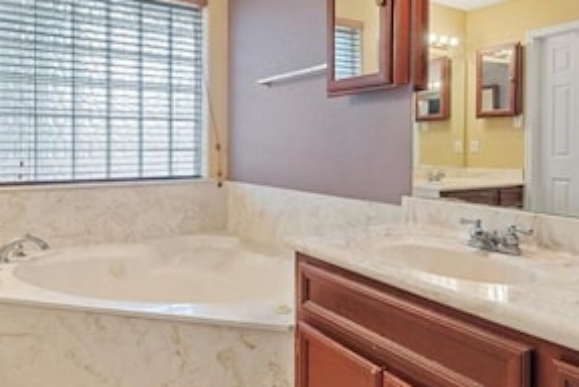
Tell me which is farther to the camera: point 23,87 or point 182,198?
point 182,198

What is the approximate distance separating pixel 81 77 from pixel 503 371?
2.55 m

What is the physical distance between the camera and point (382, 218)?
80.7 inches

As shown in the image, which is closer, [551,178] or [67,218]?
[551,178]

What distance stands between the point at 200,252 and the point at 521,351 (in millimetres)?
2013

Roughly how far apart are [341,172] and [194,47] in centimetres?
146

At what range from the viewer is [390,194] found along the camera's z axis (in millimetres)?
2013

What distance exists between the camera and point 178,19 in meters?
2.95

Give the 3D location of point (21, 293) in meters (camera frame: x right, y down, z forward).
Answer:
(-1.10, 0.39, 1.91)

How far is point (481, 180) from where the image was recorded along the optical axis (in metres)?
1.71

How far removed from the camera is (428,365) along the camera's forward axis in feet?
3.98

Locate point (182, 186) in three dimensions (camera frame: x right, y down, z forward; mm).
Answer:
(-693, -61, 2989)

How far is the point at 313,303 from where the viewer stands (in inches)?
62.0

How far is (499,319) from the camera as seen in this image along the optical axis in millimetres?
1018

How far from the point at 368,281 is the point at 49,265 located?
5.64 ft

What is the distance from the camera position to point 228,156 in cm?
315

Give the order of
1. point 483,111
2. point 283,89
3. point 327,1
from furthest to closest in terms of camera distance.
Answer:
point 283,89
point 327,1
point 483,111

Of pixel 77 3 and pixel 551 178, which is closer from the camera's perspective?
pixel 551 178

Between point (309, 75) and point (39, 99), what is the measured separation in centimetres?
153

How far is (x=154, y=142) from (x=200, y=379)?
1.65 meters

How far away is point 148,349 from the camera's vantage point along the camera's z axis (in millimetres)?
1800

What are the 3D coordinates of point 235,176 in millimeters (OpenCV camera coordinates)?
(-374, -130, 3104)

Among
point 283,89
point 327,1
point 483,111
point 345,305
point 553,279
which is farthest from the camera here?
point 283,89
